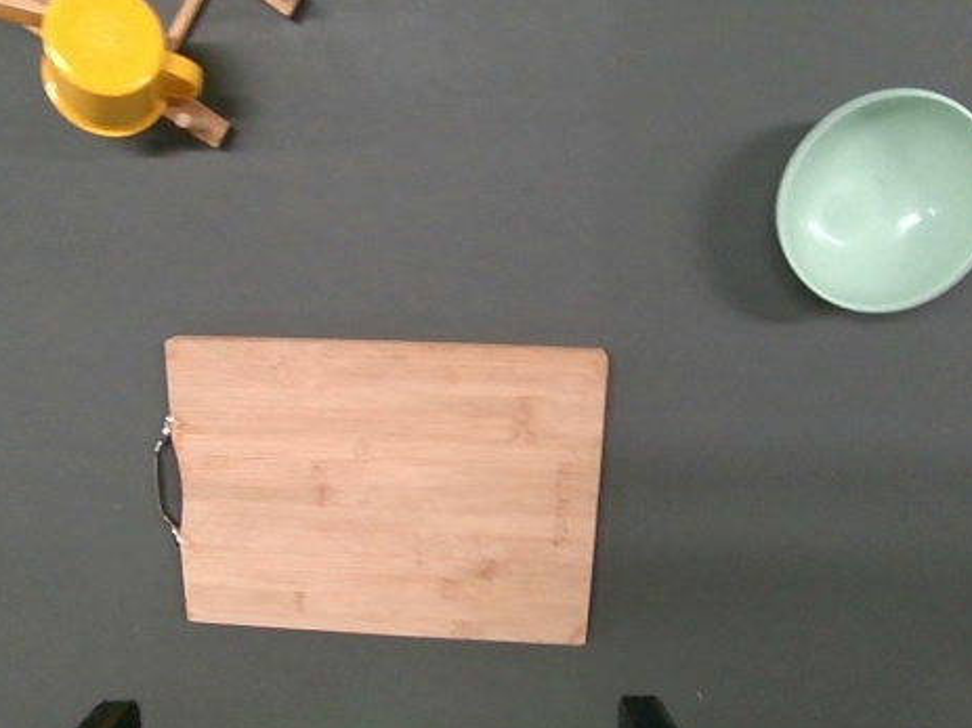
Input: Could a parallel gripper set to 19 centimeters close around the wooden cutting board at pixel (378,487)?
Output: no
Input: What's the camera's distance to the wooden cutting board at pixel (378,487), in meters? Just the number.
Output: 0.635
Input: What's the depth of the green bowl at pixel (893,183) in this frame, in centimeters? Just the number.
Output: 54.3
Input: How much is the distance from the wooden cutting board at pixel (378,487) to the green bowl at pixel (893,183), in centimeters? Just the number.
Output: 42.0
